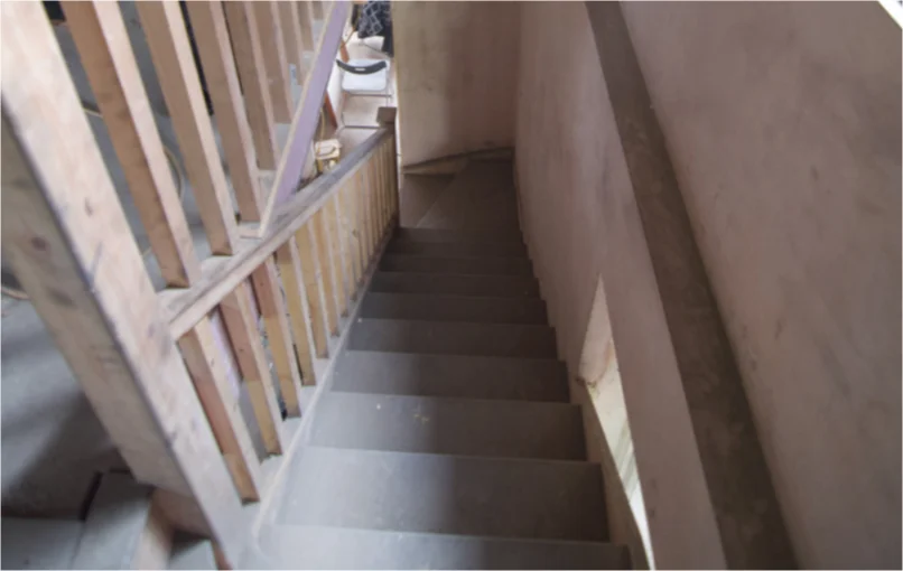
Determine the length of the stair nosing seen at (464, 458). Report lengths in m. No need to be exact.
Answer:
0.82 metres.
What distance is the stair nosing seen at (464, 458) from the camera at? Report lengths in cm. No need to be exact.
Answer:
190 centimetres.
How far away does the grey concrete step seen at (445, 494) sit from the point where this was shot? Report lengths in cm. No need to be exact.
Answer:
183 centimetres.
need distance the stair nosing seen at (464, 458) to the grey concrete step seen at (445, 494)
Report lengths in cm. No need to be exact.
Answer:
12 centimetres.
